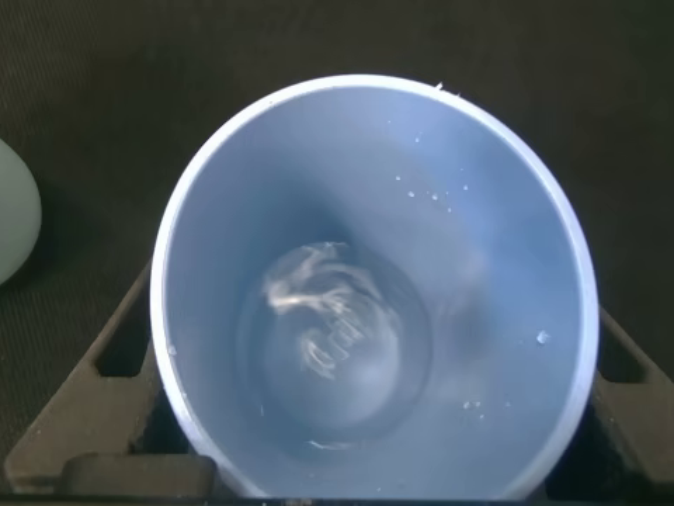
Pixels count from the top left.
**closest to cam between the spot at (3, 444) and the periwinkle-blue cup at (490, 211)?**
It looks like the periwinkle-blue cup at (490, 211) is nearer.

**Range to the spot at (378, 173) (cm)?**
The camera is 10.7 centimeters from the spot at (378, 173).

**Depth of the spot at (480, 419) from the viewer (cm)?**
The camera is 9.4 centimeters from the spot at (480, 419).

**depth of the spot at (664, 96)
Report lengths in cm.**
23.2 centimeters from the camera.

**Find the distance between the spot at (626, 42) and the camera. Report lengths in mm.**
237 millimeters.

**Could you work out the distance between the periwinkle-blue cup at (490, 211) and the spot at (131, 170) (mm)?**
150 millimeters or so.

